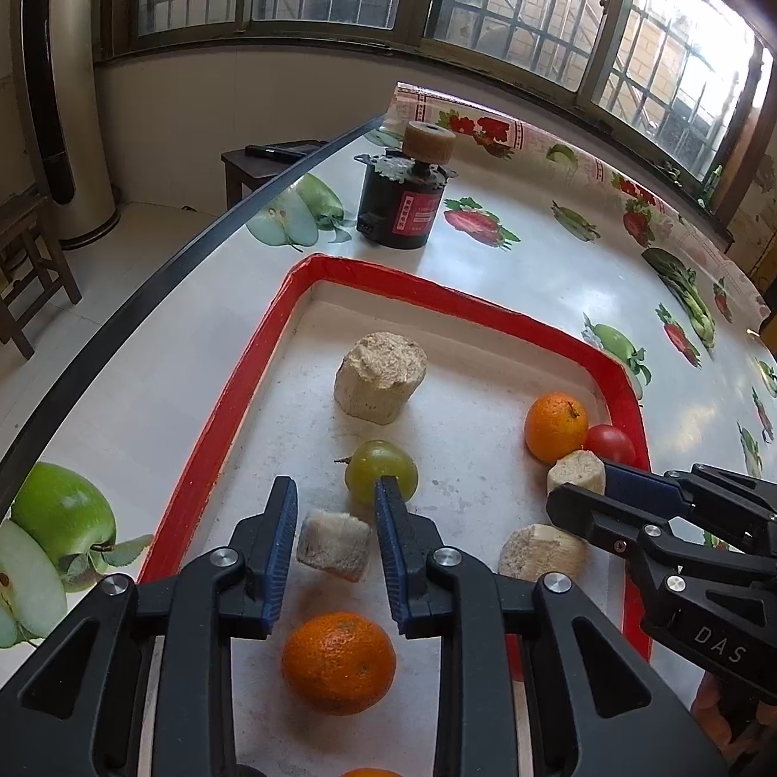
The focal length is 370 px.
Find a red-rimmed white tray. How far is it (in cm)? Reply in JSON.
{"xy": [274, 422], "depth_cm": 15.8}
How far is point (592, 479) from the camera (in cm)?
12.3
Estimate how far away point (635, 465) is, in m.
0.144
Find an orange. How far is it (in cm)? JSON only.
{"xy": [337, 662], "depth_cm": 8.3}
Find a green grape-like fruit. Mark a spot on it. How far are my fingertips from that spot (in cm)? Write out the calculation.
Where the fingertips would meet: at (333, 488), depth ≈ 13.1 cm
Green grape-like fruit: at (374, 459), depth ≈ 12.9 cm
Ahead = object depth − fingertip depth = 12.9 − 13.1 = -0.2 cm
Right of the fingertips ≈ 1.5 cm
Down from the fingertips ≈ -1.1 cm
Total distance = √(ahead² + right² + down²) = √((-0.2)² + 1.5² + (-1.1)²) = 1.9 cm
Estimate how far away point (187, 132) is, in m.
1.190
